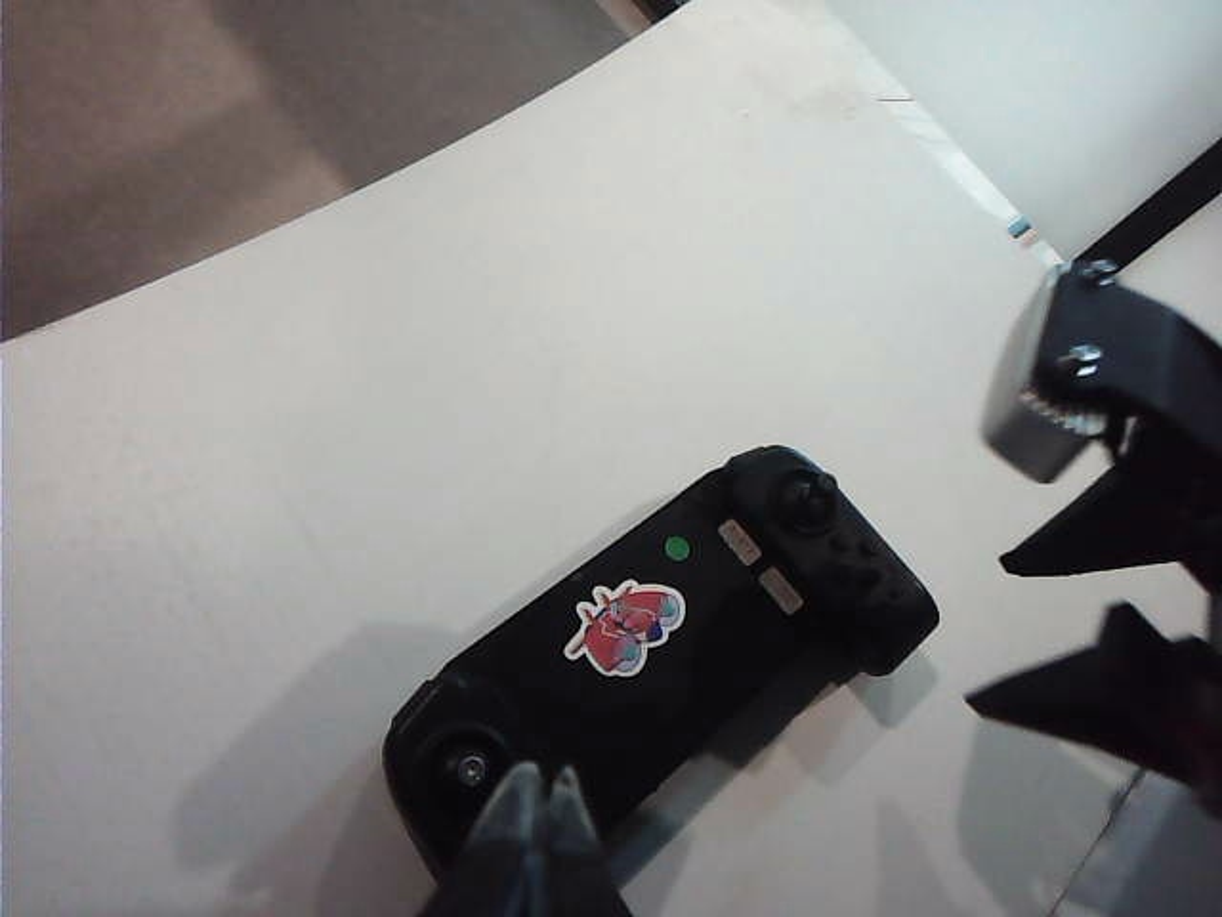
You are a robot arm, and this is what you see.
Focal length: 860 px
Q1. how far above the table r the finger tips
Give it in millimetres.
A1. 241 mm

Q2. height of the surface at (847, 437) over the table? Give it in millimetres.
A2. 0 mm

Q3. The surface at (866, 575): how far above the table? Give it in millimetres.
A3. 45 mm

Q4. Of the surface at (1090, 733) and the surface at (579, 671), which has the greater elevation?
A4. The surface at (1090, 733)

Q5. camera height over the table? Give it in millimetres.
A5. 341 mm

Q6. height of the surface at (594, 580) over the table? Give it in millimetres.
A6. 25 mm

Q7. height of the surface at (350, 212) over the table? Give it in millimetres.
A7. 0 mm

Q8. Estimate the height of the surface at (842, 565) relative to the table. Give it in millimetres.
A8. 42 mm

